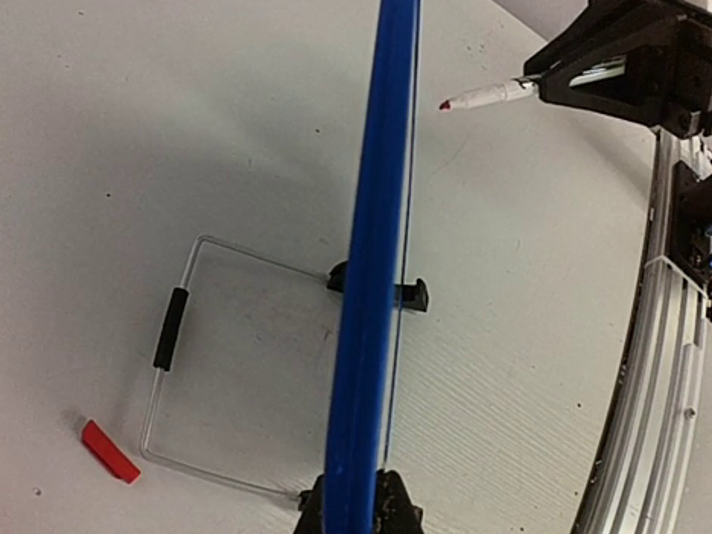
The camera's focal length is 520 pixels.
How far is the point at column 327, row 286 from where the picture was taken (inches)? That's 14.6 inches.
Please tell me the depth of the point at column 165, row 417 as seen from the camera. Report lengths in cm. It's 29.2 centimetres away.
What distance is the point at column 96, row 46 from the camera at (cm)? 38.8 centimetres, roughly.
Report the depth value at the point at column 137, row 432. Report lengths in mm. About 283 millimetres from the camera.
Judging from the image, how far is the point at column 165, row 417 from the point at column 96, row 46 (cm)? Approximately 32.0 centimetres.
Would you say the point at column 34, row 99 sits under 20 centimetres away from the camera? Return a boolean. false
